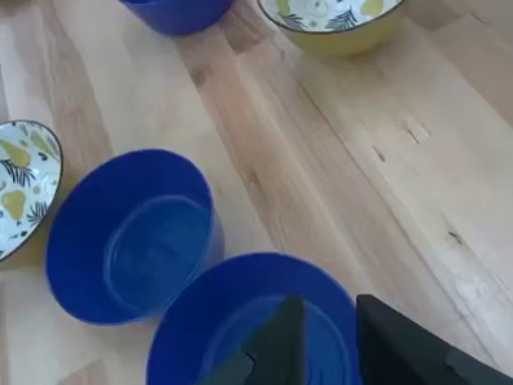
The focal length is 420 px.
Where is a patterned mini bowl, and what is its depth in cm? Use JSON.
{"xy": [334, 38], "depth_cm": 27.5}
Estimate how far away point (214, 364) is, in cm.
25.7
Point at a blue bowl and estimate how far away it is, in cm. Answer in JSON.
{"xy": [136, 239], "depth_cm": 31.0}
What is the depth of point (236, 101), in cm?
34.0
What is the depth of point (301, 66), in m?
0.338
